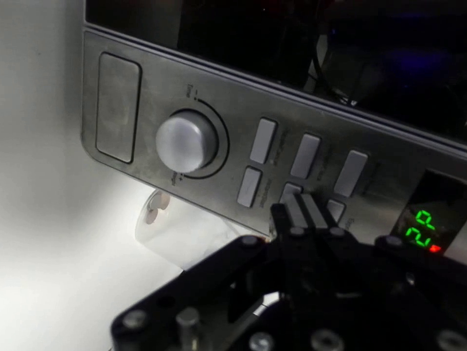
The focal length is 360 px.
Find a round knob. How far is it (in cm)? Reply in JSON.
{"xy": [187, 142], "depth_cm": 18.6}
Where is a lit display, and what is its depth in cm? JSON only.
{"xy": [437, 210], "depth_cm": 16.1}
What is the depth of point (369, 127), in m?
0.158
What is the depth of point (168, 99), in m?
0.194
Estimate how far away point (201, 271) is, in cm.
10.6
